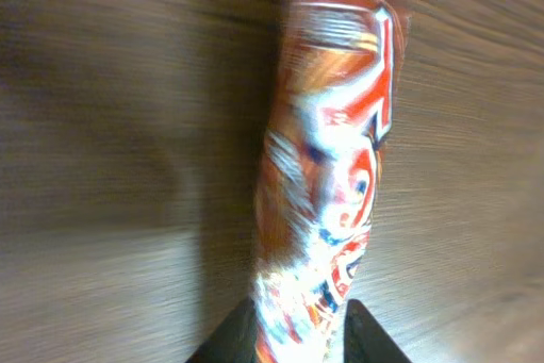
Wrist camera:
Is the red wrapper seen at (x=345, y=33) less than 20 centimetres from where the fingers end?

yes

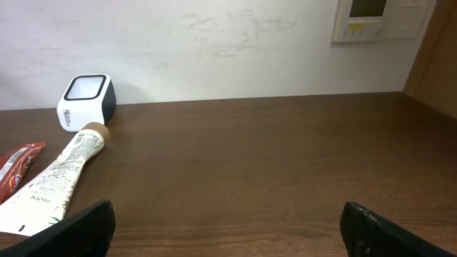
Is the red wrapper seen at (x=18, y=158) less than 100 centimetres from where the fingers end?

yes

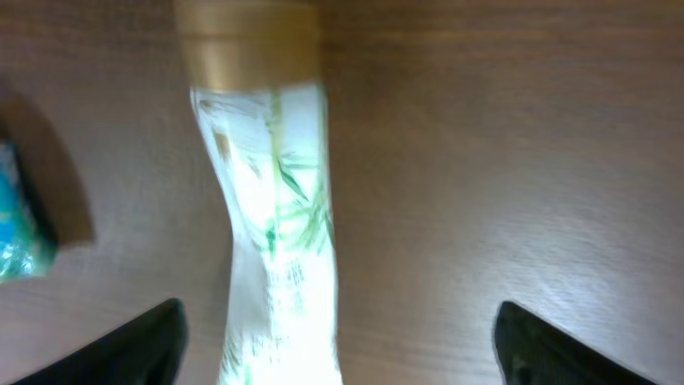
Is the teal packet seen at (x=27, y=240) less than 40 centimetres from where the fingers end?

yes

